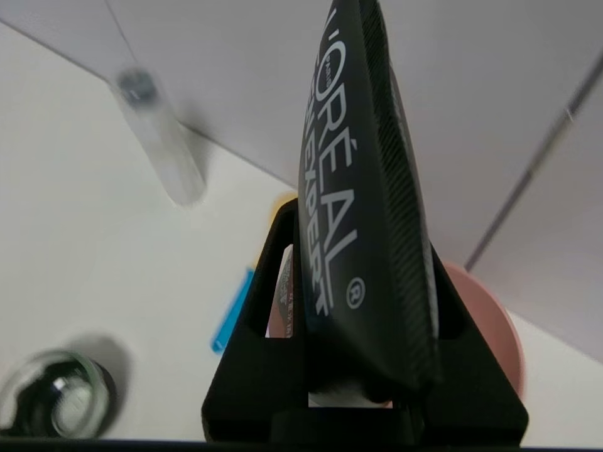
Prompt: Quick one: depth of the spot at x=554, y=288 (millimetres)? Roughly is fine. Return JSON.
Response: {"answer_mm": 307}

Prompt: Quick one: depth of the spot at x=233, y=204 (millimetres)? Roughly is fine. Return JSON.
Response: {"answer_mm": 443}

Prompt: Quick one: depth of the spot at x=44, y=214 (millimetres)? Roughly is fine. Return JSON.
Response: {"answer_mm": 448}

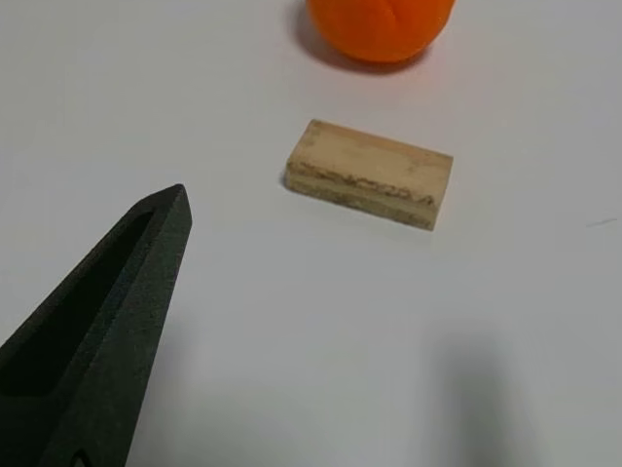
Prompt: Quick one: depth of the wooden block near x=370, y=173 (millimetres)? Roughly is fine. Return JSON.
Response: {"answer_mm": 248}

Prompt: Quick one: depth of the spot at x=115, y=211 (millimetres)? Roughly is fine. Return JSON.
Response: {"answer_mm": 251}

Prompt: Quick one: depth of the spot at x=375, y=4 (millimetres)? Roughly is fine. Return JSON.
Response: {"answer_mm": 281}

